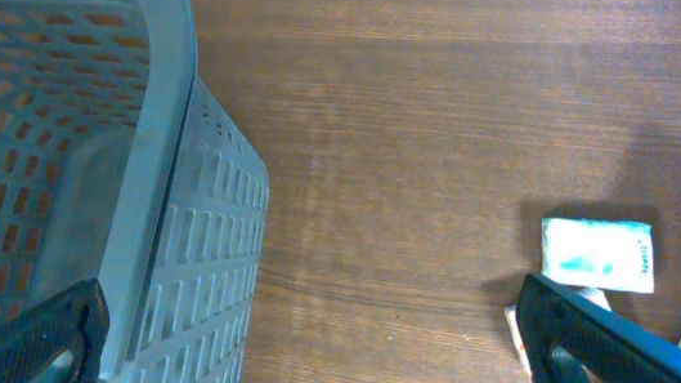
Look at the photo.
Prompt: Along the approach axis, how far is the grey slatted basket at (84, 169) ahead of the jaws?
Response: 12.9 inches

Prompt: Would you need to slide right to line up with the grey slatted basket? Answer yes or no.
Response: no

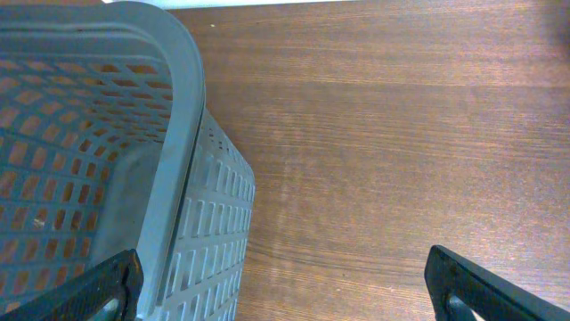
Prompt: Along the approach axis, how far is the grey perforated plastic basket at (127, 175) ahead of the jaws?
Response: 12.8 inches

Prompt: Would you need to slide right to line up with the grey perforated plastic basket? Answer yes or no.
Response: no

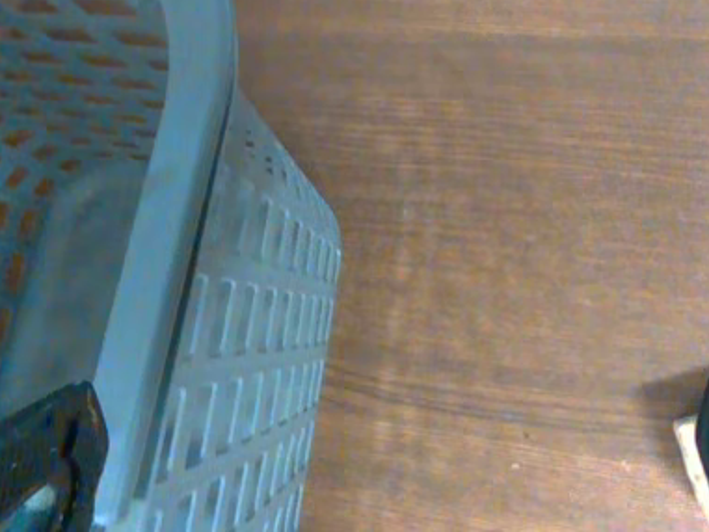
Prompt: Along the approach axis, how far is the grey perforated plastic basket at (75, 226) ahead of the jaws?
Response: 12.8 inches

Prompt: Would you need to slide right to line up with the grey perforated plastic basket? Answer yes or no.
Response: no

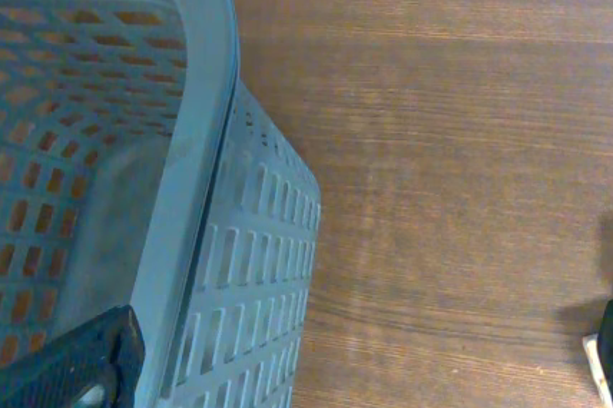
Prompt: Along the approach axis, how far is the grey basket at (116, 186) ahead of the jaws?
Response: 12.3 inches

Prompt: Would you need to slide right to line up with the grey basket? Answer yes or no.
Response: no

